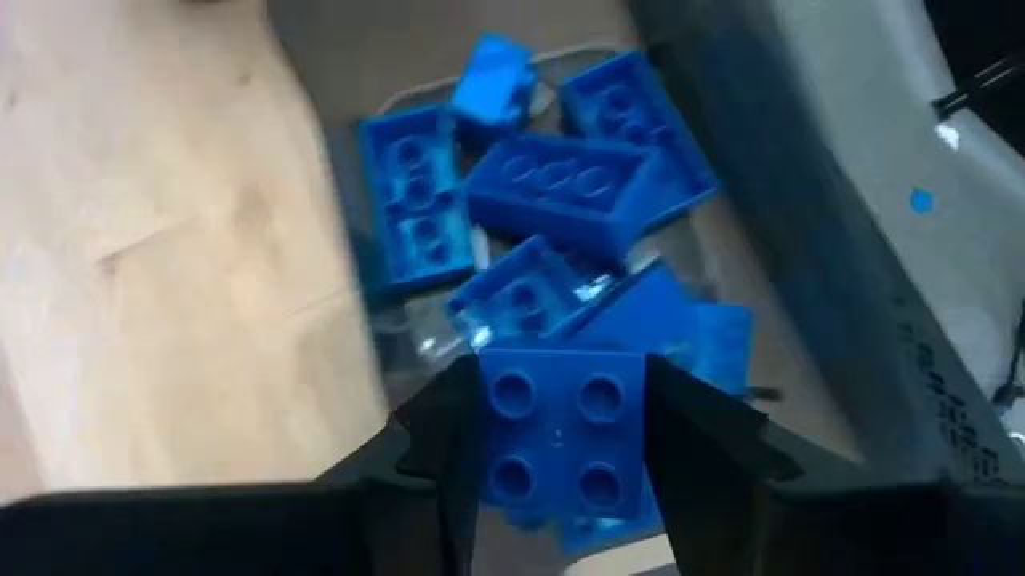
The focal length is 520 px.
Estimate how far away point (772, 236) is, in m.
0.18
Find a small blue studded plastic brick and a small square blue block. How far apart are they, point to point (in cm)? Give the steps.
Small blue studded plastic brick: at (492, 93), depth: about 18.9 cm
Small square blue block: at (564, 458), depth: about 9.7 cm
Offset across the image: about 10.5 cm
Depth offset = 18.9 - 9.7 = 9.2 cm
Total distance = sqrt(offset across the image^2 + depth offset^2) = sqrt(10.5^2 + 9.2^2) = 14.0 cm
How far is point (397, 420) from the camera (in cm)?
7.6
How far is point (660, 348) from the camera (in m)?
0.16
